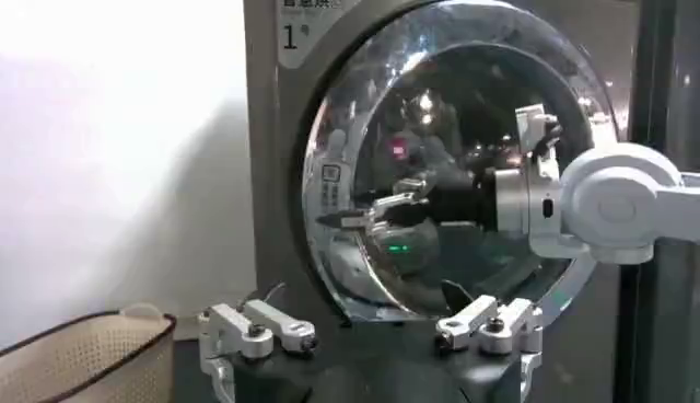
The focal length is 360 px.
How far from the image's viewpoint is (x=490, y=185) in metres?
0.365

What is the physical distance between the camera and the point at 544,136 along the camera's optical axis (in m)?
0.338

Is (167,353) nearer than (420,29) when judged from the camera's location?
No

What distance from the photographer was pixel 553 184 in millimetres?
336

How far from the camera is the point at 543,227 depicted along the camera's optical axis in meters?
0.339

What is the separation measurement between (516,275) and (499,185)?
12.34 inches

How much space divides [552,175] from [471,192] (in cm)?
7.6

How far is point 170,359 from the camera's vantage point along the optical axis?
832 millimetres

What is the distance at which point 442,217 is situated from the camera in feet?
1.269

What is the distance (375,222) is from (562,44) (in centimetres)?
42.1

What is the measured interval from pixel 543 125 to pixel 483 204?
9.2cm

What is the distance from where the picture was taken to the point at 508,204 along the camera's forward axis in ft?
1.146

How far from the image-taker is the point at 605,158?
313mm

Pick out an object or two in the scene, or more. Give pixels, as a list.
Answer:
- door [459, 164]

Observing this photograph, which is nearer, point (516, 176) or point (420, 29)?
point (516, 176)

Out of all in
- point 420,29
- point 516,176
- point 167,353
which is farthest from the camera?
point 167,353

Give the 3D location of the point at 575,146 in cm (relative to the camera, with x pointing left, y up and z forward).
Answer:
(-37.0, 9.0, 58.1)

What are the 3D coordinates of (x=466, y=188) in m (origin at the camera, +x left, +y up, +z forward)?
(-0.125, 0.014, 0.380)
